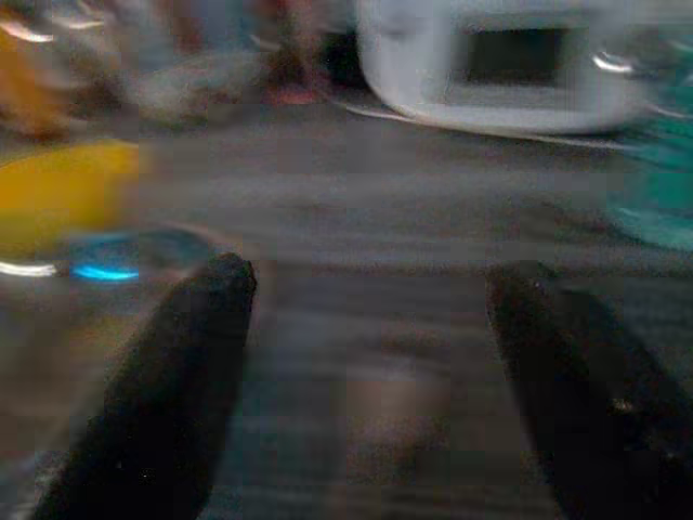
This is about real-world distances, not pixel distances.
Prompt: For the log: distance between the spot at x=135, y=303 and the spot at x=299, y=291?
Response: 84 millimeters

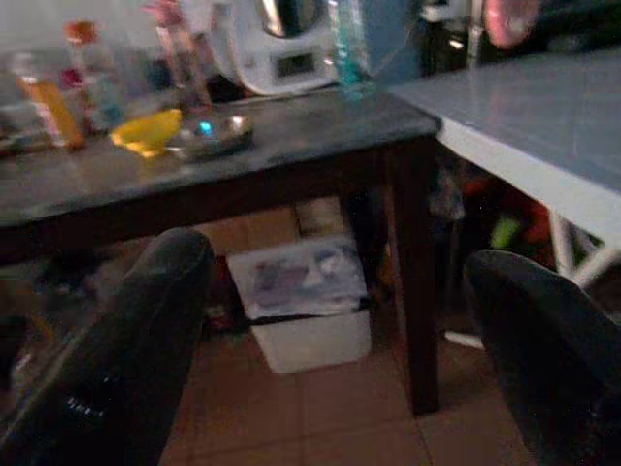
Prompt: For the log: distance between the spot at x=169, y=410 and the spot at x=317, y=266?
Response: 990 millimeters

